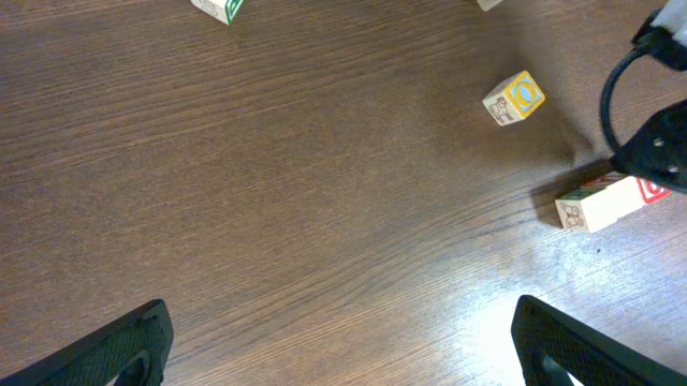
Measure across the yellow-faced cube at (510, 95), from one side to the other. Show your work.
Actual size: about 3.5 cm
Opposite edges: (501, 82), (526, 116)
Size in pixels = sqrt((526 - 501)^2 + (116 - 82)^2) = 42 px
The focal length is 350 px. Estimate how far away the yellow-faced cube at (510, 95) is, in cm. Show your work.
Depth = focal length * actual size / size in pixels = 350 * 3.5 / 42 = 29.2 cm
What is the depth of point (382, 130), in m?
0.296
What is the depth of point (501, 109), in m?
0.299
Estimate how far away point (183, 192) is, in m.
0.265
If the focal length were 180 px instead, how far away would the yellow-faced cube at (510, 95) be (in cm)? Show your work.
Depth = focal length * actual size / size in pixels = 180 * 3.5 / 42 = 15.0 cm
